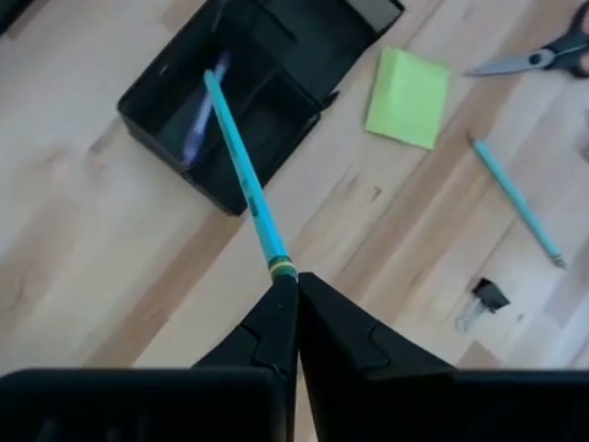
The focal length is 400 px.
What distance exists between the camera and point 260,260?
341 millimetres

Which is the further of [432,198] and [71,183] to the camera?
[432,198]

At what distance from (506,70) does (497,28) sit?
0.04m

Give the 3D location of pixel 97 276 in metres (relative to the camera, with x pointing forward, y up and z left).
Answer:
(0.298, -0.044, 0.154)

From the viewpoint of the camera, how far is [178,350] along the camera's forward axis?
12.69 inches

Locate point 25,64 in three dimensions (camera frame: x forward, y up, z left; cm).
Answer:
(27.3, 11.4, 19.6)

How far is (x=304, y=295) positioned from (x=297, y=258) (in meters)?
0.26

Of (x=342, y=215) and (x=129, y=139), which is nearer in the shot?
(x=129, y=139)

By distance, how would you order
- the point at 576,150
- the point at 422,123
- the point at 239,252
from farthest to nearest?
1. the point at 576,150
2. the point at 422,123
3. the point at 239,252

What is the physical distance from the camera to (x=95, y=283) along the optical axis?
0.977 ft

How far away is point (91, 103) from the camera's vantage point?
28.9 centimetres

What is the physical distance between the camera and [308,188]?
35.1 cm

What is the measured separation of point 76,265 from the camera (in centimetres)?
29.3

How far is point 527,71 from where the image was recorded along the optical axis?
419mm

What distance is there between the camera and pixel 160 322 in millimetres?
316

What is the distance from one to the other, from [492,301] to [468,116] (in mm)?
185

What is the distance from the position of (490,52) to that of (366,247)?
22.8 centimetres
